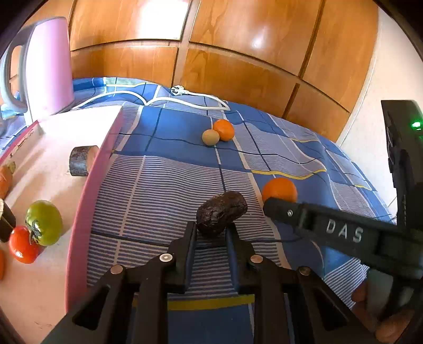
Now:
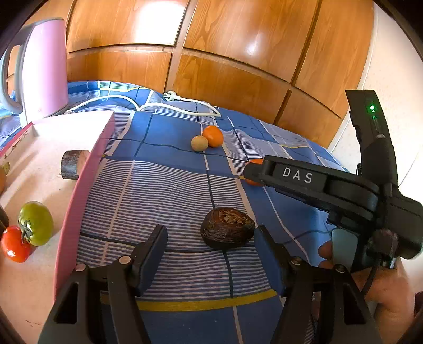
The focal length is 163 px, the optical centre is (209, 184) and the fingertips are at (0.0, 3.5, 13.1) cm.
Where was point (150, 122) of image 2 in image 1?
[159, 116]
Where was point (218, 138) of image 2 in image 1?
[229, 132]
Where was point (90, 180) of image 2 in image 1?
[100, 176]
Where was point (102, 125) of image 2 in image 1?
[110, 120]
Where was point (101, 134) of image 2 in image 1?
[110, 129]
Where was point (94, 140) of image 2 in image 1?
[103, 136]
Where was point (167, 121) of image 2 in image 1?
[177, 115]
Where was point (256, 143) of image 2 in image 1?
[266, 137]
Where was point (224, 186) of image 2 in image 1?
[238, 180]
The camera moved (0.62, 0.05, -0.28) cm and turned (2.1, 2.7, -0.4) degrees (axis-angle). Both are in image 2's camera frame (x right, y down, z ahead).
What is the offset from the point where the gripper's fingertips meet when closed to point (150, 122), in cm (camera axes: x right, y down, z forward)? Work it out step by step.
Same point in image 1: (159, 116)
Lens distortion: too large to triangulate
Depth by eye: about 25.3 cm
Right of the camera: about -10.3 cm
Down from the camera: about -10.7 cm
Offset = (right, down, depth) - fingertips = (-10.3, -10.7, 25.3) - (0.0, 3.5, 13.1) = (-10.3, -14.2, 12.2) cm
Between the fingers? no
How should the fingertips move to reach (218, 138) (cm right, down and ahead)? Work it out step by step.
Same point in image 1: (229, 132)
Lens distortion: small
Without the rotation = (229, 132) rotated by (-2.1, -2.7, 0.4) degrees = (221, 139)
Parallax in x = 221 - 218 = 3 px, too small to triangulate
Depth by eye: about 25.6 cm
Right of the camera: about 1.3 cm
Down from the camera: about -7.4 cm
Offset = (right, down, depth) - fingertips = (1.3, -7.4, 25.6) - (0.0, 3.5, 13.1) = (1.3, -10.9, 12.5) cm
Between the fingers? no
